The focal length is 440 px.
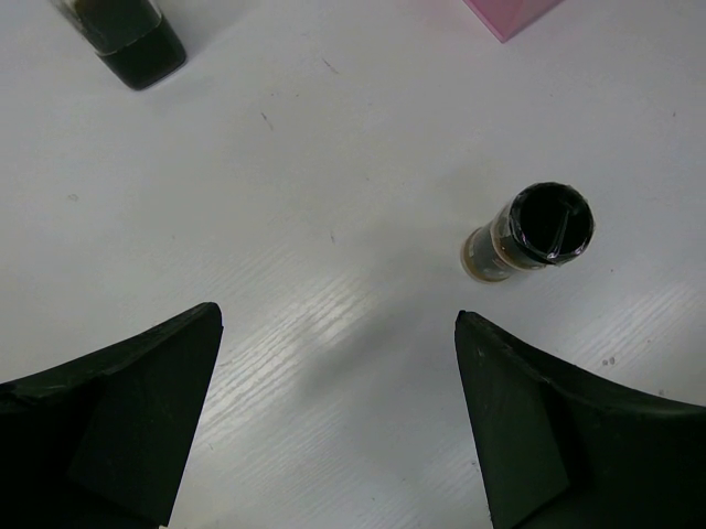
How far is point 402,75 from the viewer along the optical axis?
0.33 metres

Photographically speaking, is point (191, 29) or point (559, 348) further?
point (191, 29)

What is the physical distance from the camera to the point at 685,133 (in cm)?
32.1

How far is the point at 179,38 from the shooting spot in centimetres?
33.5

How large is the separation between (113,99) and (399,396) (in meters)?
0.31

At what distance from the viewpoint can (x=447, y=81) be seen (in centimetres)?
32.8

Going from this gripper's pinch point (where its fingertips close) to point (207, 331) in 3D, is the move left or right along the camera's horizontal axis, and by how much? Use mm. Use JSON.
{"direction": "left", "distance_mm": 41}

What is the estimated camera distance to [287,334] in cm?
30.2

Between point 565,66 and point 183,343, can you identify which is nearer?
point 183,343

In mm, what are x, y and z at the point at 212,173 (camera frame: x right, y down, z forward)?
(-104, -70, 319)

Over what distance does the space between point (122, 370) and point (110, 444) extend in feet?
0.05

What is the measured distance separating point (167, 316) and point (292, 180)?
0.13 m

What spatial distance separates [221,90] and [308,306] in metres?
0.18

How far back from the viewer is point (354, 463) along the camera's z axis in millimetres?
290

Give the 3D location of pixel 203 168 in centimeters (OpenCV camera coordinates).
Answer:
(-11.1, -7.4, 32.0)

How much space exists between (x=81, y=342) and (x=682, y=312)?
42.5 cm

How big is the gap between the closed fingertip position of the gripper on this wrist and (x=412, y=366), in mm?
164

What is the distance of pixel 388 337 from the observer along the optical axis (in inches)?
11.86

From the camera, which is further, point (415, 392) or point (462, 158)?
point (462, 158)

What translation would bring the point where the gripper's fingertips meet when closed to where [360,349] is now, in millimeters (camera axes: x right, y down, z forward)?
(11, 40, 151)

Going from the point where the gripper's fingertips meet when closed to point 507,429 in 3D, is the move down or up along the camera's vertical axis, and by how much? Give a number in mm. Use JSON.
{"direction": "down", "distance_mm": 20}

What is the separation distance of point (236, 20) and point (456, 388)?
1.060ft

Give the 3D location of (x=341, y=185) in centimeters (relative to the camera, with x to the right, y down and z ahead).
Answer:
(-0.9, -6.1, 31.7)

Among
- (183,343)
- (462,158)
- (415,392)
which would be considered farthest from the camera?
(462,158)

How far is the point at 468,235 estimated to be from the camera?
31.1 cm

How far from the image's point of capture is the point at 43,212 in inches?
12.43

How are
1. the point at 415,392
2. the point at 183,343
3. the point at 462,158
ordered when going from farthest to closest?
the point at 462,158
the point at 415,392
the point at 183,343
